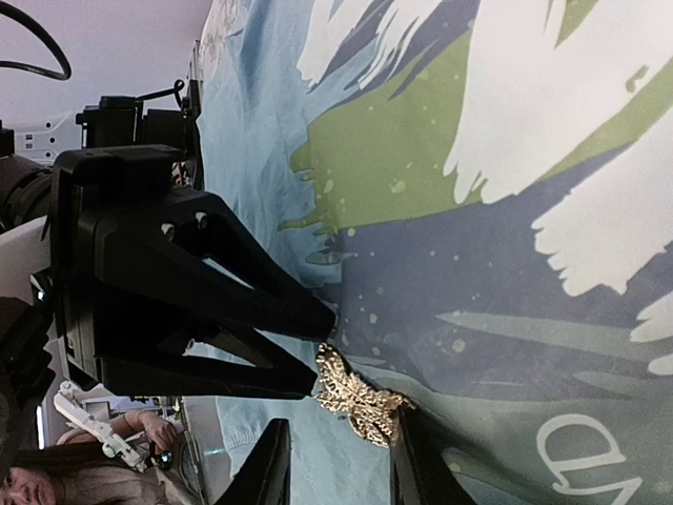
**Question:** How far does the camera sit from the surface at (426, 160) (cm)? Return JSON.
**Answer:** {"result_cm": 9.0}

**Question:** Estimate the true distance between the surface at (225, 286) and the surface at (155, 80). Measure in cm. Return JSON.
**Answer:** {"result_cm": 61.9}

**Question:** How far is the surface at (426, 160) from the surface at (286, 178) (cm)? Return JSON.
**Answer:** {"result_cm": 8.8}

